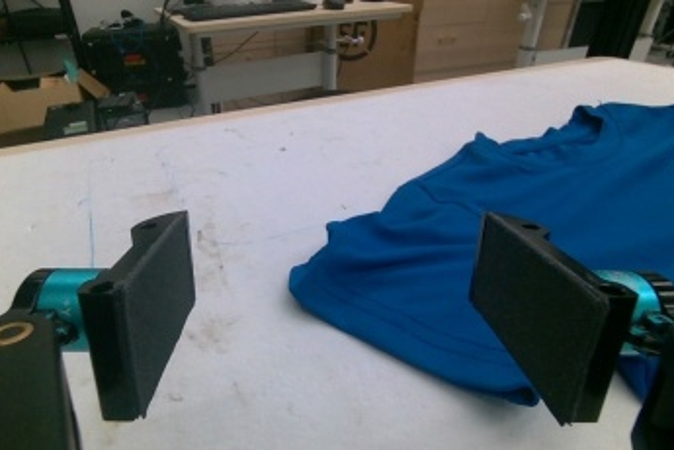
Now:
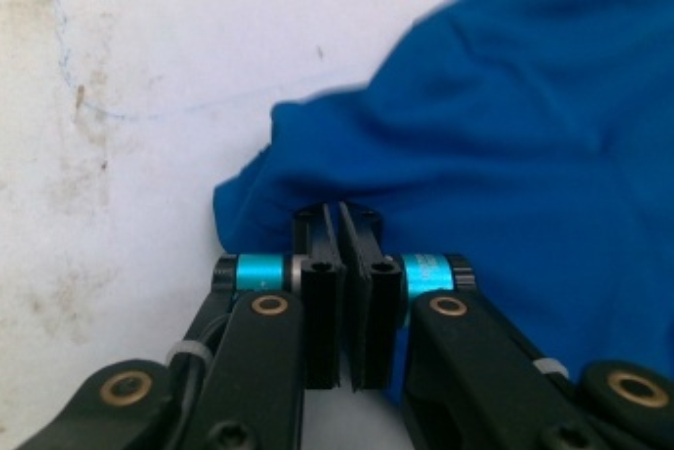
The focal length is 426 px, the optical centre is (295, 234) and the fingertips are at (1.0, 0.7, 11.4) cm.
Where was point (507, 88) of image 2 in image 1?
[462, 215]
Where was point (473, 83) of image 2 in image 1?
[440, 211]
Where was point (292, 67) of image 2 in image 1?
[327, 214]
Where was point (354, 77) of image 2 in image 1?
[370, 210]
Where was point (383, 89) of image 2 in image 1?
[387, 218]
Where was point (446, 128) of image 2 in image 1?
[429, 234]
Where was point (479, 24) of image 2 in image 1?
[437, 186]
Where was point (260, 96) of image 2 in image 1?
[311, 229]
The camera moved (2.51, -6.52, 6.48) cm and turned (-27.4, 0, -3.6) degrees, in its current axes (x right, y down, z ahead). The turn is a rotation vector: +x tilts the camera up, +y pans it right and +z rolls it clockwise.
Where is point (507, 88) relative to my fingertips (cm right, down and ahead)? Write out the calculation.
Match in image 1: (462, 215)
Lens distortion: small
Without the rotation = (462, 215) rotated by (27.4, 0, 3.6) degrees = (494, 2)
Parallax in y = 2 - 88 = -86 px
Pixels from centre = 2 - 234 = -232 px
Depth = (focal length * move down - pixels from centre * move ahead) / parallax = (426 * (-6.52) - (-232) * 6.48) / (-86) = (-2777.52 - (-1503.36)) / (-86) = -1274.16 / (-86) = 14.8 cm
Right of the camera = (x - centre x) * depth / focal length = (507 - 295) * 14.8 / 426 = 7.4 cm
Down from the camera = (y - centre y) * depth / focal length = (88 - 234) * 14.8 / 426 = -5.1 cm
Offset = (right, down, depth) - fingertips = (7.4, -5.1, 14.8) - (1.0, 0.7, 11.4) = (6.4, -5.8, 3.4) cm
Is that point where the fingertips would close? no
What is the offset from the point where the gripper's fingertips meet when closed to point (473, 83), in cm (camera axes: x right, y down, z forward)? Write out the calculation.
Match in image 1: (440, 211)
Lens distortion: small
Without the rotation = (440, 211) rotated by (27.4, 0, 3.6) degrees = (471, -5)
Parallax in y = -5 - 83 = -88 px
Pixels from centre = -5 - 234 = -239 px
Depth = (focal length * move down - pixels from centre * move ahead) / parallax = (426 * (-6.52) - (-239) * 6.48) / (-88) = (-2777.52 - (-1548.72)) / (-88) = -1228.8 / (-88) = 14.0 cm
Right of the camera = (x - centre x) * depth / focal length = (473 - 295) * 14.0 / 426 = 5.8 cm
Down from the camera = (y - centre y) * depth / focal length = (83 - 234) * 14.0 / 426 = -5.0 cm
Offset = (right, down, depth) - fingertips = (5.8, -5.0, 14.0) - (1.0, 0.7, 11.4) = (4.8, -5.7, 2.6) cm
Is that point where the fingertips would close? no
